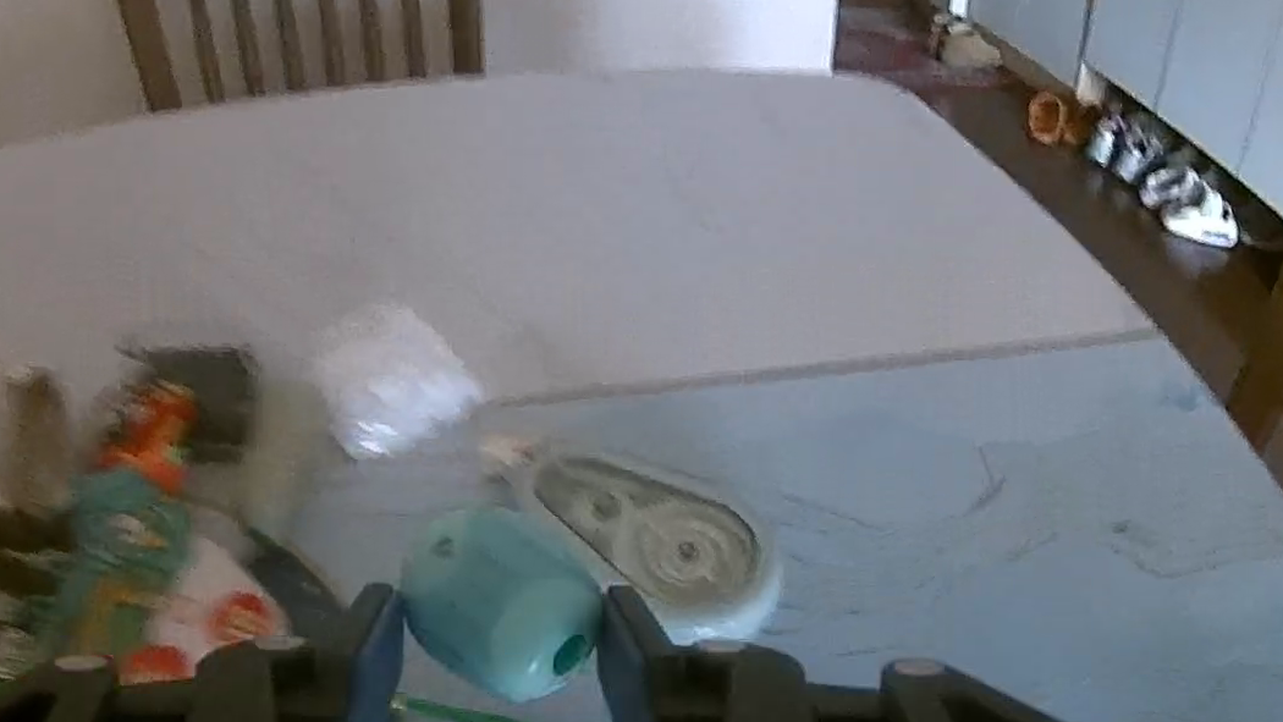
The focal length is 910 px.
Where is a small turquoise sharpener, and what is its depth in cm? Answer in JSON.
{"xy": [500, 605], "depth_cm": 13.4}
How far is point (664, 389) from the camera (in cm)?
30.7
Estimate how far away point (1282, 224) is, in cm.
150.3
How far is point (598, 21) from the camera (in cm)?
116.7
